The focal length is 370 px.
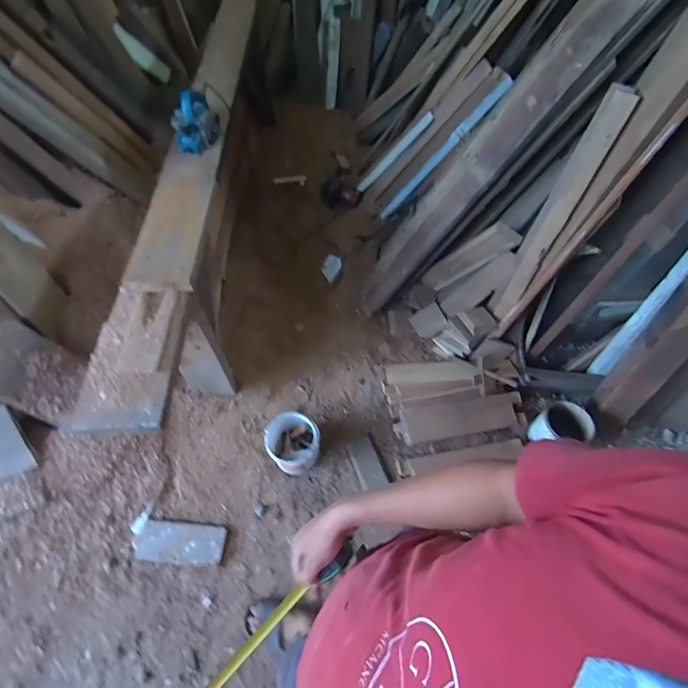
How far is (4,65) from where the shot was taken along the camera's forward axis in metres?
1.44

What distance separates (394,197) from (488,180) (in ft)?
3.07

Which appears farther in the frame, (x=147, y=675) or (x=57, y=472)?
(x=57, y=472)

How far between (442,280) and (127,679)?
175.2cm

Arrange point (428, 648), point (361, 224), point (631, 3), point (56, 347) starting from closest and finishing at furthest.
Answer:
1. point (428, 648)
2. point (631, 3)
3. point (56, 347)
4. point (361, 224)

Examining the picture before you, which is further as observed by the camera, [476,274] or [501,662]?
[476,274]

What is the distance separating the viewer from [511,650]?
0.20 meters

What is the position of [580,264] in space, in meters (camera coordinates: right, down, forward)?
(0.870, -0.297, 1.342)

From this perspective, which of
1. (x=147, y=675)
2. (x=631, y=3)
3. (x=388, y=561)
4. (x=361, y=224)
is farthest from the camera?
(x=361, y=224)

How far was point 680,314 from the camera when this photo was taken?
3.823 feet

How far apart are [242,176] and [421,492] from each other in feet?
5.85

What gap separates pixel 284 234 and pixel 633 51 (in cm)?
160.1

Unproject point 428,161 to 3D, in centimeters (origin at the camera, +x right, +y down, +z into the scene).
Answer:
(45.7, -99.1, 196.5)

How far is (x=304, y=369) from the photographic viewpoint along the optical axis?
5.494 ft

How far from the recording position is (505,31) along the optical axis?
1693 millimetres

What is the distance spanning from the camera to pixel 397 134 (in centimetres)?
214.2

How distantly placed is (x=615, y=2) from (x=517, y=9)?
885 millimetres

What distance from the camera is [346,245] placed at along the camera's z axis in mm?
2043

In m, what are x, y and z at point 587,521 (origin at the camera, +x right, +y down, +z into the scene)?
(0.149, 0.108, 0.228)

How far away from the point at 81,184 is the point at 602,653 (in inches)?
81.74

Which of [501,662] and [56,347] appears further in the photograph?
[56,347]

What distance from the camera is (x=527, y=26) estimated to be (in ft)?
5.38

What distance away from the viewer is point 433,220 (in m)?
1.47
